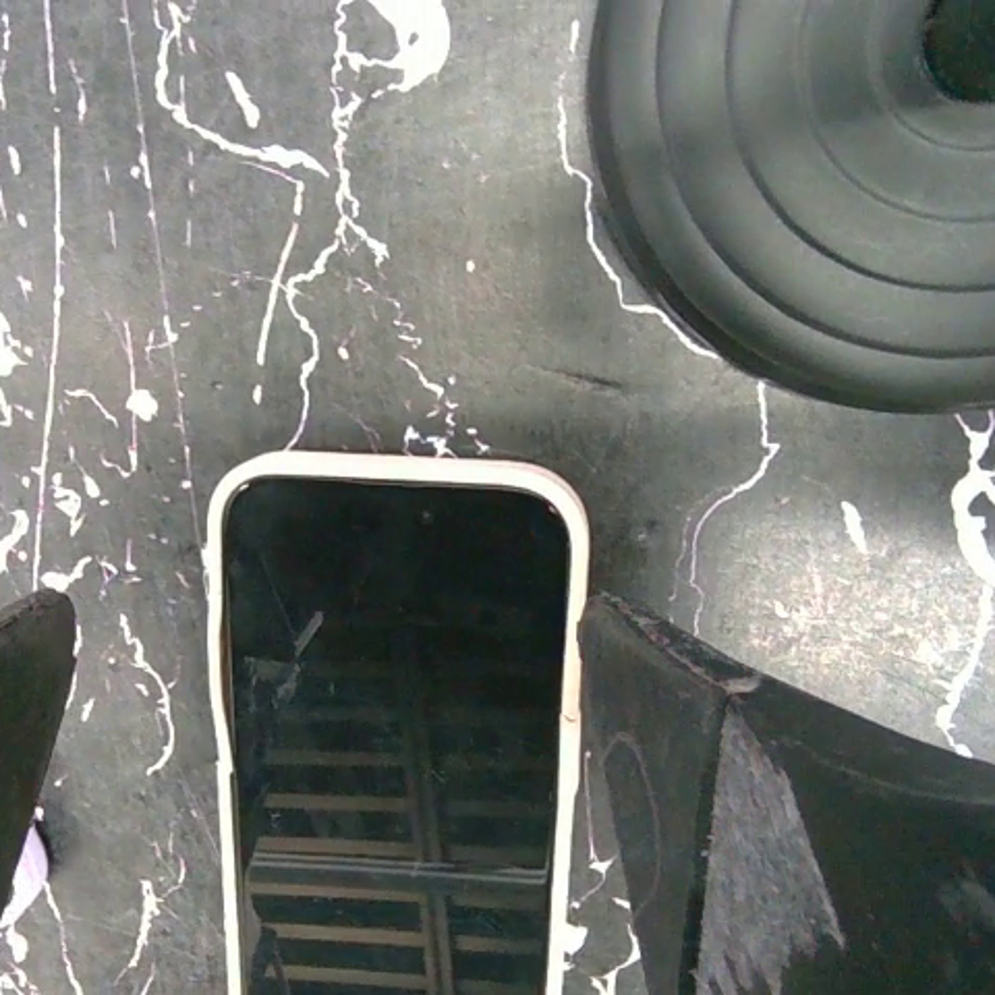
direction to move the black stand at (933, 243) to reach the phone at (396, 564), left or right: left
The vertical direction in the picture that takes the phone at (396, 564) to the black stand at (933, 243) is up.
